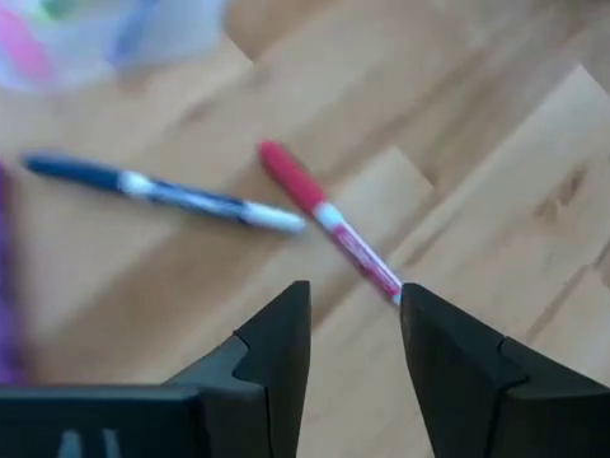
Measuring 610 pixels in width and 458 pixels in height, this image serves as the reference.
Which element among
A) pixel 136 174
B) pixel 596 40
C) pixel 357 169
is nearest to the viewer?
pixel 136 174

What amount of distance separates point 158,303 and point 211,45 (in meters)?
0.141

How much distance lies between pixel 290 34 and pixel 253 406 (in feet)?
0.753

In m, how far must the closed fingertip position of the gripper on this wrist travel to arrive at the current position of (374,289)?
0.113

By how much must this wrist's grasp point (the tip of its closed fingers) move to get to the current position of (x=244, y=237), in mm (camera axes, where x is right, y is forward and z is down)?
(-46, 105, -16)

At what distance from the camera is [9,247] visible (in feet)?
0.650

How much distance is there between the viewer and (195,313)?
20.4cm

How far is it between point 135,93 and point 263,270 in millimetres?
114

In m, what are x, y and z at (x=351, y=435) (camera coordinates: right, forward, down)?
(0.024, 0.205, 0.104)

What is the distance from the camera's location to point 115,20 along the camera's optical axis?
0.223 m

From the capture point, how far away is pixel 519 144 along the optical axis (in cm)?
24.6

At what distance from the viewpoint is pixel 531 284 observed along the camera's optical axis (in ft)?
0.761

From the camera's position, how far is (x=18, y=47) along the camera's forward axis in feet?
0.701

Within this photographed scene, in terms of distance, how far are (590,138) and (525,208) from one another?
0.070 m

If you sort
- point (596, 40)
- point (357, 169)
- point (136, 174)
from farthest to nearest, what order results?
point (596, 40), point (357, 169), point (136, 174)

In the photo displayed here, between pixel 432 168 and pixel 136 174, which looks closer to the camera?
pixel 136 174

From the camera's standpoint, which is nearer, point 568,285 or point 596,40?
point 568,285

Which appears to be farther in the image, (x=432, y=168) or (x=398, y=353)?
(x=432, y=168)

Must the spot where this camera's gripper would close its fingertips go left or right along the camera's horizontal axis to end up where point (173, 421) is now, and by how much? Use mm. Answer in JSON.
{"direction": "left", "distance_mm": 27}

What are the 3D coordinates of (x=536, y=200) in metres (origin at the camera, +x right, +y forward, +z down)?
(0.140, 0.241, -0.017)

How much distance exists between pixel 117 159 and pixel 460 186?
187 millimetres

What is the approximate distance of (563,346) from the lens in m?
0.228

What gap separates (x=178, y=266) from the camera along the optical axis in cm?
20.7

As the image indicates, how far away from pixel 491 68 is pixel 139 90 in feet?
0.681

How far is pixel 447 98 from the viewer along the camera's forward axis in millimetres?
244

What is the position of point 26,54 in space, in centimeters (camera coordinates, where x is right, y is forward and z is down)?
(-14.0, 21.4, -8.8)

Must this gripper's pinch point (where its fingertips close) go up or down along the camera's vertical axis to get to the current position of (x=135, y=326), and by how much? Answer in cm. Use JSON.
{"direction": "down", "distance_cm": 2.6}
